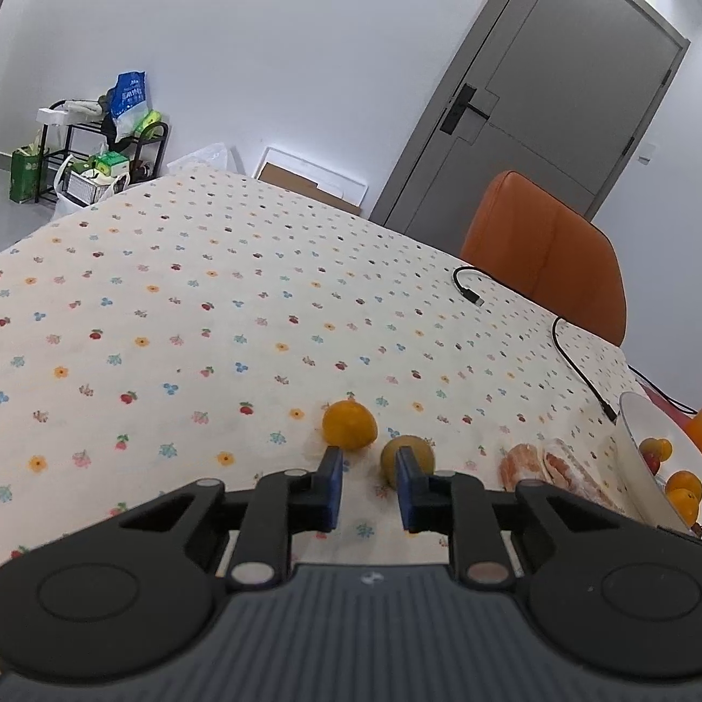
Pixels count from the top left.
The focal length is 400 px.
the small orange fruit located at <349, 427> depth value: 187 millimetres
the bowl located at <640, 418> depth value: 356 millimetres
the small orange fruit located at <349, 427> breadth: 26 millimetres
